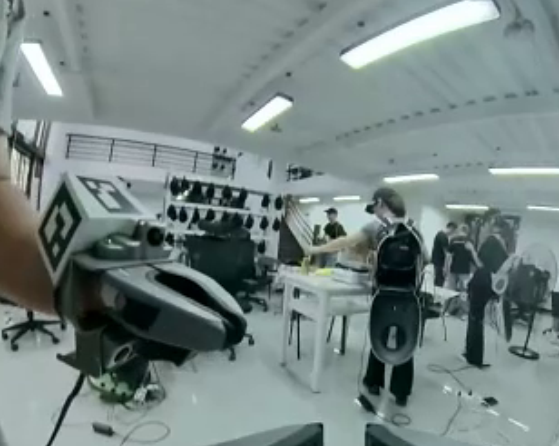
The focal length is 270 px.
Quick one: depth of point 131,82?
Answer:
Approx. 3.60 m
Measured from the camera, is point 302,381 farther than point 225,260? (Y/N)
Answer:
N
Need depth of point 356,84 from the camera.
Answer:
Approx. 3.06 m
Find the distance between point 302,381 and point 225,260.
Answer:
Approx. 1.49 m
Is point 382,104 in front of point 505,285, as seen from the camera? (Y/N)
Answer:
N
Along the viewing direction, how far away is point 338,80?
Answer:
Approx. 3.08 m
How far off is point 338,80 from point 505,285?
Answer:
Approx. 2.85 m
